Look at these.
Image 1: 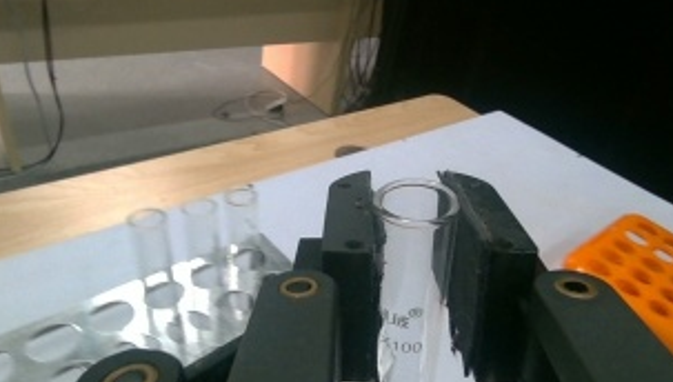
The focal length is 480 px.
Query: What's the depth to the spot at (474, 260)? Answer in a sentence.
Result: The camera's distance to the spot at (474, 260) comes out to 8.2cm.
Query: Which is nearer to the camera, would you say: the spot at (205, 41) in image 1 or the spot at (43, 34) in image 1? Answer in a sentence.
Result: Between the spot at (43, 34) in image 1 and the spot at (205, 41) in image 1, the nearer to the camera turns out to be the spot at (43, 34) in image 1.
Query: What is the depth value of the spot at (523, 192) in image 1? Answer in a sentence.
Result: Looking through the camera, the spot at (523, 192) in image 1 is about 49.4cm away.
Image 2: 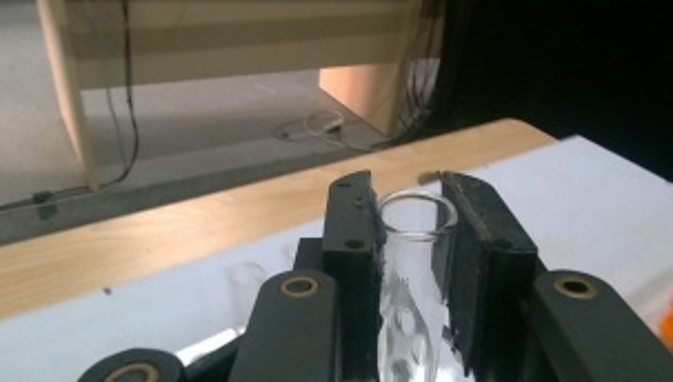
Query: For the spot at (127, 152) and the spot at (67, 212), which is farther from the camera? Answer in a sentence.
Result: Out of the spot at (127, 152) and the spot at (67, 212), the one further from the camera is the spot at (127, 152).
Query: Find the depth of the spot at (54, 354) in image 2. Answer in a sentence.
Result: The camera depth at the spot at (54, 354) in image 2 is 29.0cm.
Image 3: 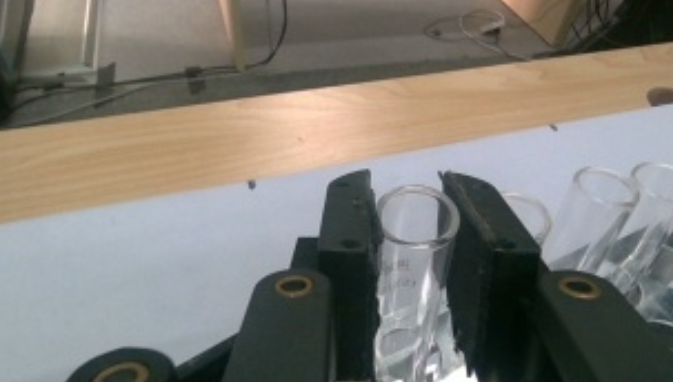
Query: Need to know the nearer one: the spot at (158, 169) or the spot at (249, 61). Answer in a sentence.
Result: Checking the spot at (158, 169) against the spot at (249, 61), the one with less depth is the spot at (158, 169).
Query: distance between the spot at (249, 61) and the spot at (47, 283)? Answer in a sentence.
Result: The segment joining the spot at (249, 61) and the spot at (47, 283) has a length of 146.3cm.
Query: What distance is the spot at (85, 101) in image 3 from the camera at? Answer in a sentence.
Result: The camera depth at the spot at (85, 101) in image 3 is 143.4cm.
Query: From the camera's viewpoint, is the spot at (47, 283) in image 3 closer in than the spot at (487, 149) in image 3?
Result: yes
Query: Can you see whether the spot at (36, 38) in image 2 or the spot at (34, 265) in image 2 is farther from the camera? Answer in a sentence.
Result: Measured from the camera, the farther of the spot at (36, 38) in image 2 and the spot at (34, 265) in image 2 is the spot at (36, 38) in image 2.
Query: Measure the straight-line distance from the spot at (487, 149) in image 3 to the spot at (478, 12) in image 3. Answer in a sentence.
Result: The 3D distance between the spot at (487, 149) in image 3 and the spot at (478, 12) in image 3 comes to 184.9cm.
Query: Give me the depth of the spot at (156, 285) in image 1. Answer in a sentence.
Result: The range from the camera to the spot at (156, 285) in image 1 is 22.6cm.
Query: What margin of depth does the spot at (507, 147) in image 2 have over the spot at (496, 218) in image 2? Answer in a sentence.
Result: The spot at (507, 147) in image 2 sits deeper in the scene than the spot at (496, 218) in image 2, by 54.4cm.
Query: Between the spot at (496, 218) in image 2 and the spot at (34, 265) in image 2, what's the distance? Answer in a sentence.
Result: From the spot at (496, 218) in image 2 to the spot at (34, 265) in image 2 it is 39.1cm.
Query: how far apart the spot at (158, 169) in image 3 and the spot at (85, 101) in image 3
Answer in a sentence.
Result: Going straight from the spot at (158, 169) in image 3 to the spot at (85, 101) in image 3 covers 131.8cm.
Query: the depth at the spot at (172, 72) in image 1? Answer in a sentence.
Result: The spot at (172, 72) in image 1 appears at a camera distance of 220.4cm.
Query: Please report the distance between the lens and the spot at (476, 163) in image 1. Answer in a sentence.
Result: The image puts the spot at (476, 163) in image 1 at a depth of 53.0cm.
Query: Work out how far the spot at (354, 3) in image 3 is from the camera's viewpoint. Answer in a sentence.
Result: The spot at (354, 3) in image 3 lies at roughly 193.4cm from the camera.
